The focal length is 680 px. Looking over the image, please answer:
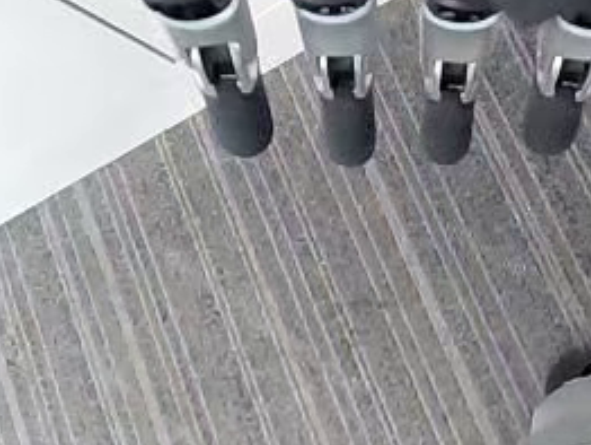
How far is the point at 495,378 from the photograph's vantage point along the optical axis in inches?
20.18

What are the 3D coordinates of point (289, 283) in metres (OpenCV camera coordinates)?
(-0.002, 0.049, 0.583)

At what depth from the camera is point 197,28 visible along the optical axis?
0.384ft

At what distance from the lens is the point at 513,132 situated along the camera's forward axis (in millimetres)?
506

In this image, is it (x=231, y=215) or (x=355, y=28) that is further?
(x=231, y=215)

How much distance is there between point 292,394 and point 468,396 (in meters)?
0.14

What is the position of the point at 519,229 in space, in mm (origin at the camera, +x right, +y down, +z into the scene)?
(171, 7, 504)

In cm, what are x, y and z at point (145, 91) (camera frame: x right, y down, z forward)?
(-11.6, -10.6, 58.0)

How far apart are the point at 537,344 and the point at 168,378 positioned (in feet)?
1.01

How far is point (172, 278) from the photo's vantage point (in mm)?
626

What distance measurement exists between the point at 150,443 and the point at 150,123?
265 millimetres

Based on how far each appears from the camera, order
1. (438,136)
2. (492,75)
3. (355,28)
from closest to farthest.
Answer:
(355,28), (438,136), (492,75)

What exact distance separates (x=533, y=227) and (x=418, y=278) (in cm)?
10.0

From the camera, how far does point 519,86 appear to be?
1.656ft

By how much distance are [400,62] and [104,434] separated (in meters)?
0.40

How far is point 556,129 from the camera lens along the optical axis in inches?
5.68

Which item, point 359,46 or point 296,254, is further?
point 296,254

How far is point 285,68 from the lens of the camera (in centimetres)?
58.9

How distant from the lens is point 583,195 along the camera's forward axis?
1.589 ft

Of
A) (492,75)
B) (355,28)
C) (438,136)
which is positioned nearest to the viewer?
(355,28)

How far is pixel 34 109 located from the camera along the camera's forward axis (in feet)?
1.83

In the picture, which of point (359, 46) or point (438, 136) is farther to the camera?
point (438, 136)

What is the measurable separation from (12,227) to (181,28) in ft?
2.02
